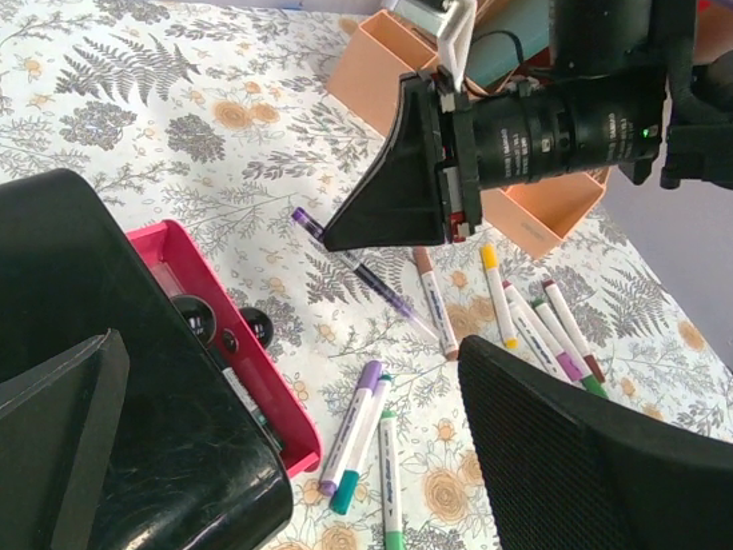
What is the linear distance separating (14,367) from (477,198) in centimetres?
25.7

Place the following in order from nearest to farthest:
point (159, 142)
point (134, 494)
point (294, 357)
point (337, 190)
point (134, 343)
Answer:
point (134, 494)
point (134, 343)
point (294, 357)
point (159, 142)
point (337, 190)

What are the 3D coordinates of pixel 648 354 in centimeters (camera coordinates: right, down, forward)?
(32.3, 9.2, 70.7)

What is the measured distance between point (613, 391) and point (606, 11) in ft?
1.458

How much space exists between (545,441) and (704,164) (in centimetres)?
27.3

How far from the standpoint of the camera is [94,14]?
1.848 ft

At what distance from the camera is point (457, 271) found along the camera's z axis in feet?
2.041

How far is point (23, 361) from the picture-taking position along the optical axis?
195 mm

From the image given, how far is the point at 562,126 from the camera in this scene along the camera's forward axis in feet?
1.113

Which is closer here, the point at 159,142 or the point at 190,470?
the point at 190,470

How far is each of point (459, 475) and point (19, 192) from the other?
1.305 ft

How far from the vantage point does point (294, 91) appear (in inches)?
25.67

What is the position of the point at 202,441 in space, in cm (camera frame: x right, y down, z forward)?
(-6.3, 6.3, 21.3)

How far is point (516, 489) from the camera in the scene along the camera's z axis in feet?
0.372

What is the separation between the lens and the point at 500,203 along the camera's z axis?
2.206 feet

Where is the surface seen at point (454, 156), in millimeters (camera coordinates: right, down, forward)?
(50, -68, 339)

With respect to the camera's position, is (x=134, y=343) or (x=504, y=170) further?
(x=504, y=170)

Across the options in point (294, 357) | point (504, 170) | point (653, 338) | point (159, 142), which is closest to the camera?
point (504, 170)

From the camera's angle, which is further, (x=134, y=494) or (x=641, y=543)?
(x=134, y=494)

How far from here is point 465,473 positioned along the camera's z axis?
493mm

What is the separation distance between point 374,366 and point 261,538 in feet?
0.905

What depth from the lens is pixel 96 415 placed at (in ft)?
0.396

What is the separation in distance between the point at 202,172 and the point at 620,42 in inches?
13.96
